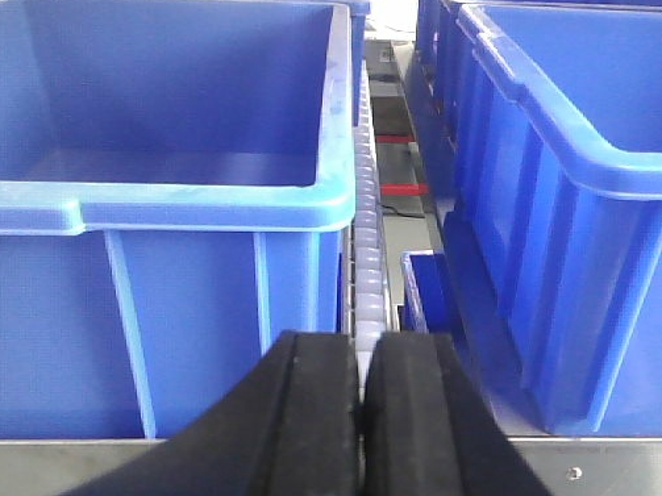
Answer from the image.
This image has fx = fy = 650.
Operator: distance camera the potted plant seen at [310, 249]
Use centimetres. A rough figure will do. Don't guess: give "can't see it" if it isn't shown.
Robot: can't see it
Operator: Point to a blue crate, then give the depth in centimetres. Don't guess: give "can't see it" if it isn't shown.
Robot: [144, 213], 27 centimeters
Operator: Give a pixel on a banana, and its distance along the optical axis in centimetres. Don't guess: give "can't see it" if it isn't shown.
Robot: can't see it
